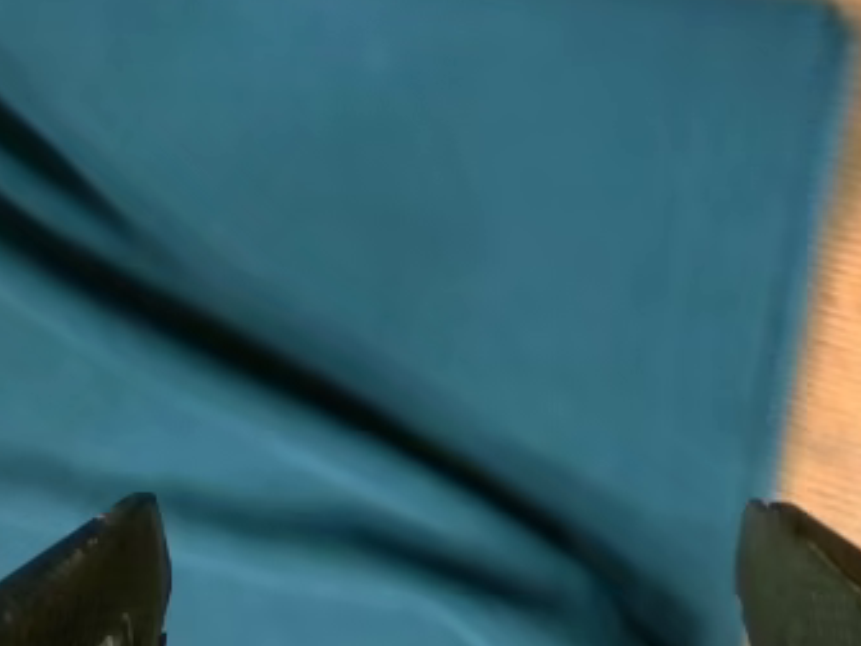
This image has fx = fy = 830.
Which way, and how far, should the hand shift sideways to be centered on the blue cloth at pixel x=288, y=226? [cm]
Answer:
4.6 cm to the left.
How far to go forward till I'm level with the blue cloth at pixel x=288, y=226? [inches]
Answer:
I'd say 4.6 in.
